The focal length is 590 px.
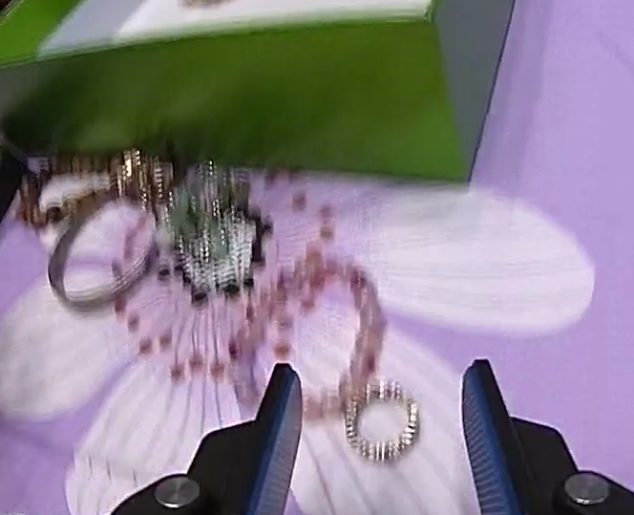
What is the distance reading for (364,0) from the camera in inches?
11.87

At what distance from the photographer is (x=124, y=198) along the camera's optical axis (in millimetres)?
270

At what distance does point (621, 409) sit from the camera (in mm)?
146

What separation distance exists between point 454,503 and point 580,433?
40 millimetres

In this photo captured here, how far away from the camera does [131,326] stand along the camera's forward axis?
22.4 centimetres

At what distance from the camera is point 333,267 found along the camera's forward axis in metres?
0.21

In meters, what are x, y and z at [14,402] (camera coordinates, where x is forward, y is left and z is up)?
(0.222, 0.130, -0.062)

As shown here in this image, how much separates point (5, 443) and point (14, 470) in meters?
0.01

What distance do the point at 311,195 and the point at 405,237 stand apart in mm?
46

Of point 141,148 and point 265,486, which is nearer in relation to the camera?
point 265,486

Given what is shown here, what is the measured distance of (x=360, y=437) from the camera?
0.557 feet

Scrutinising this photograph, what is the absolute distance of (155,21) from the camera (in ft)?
1.22

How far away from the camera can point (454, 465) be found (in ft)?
0.51

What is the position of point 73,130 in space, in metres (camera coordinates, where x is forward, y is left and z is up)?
(0.274, 0.124, 0.062)

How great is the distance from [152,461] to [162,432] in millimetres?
11

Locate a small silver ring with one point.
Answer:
(385,422)

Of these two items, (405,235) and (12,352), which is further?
(12,352)

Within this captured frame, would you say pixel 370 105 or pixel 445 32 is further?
pixel 370 105
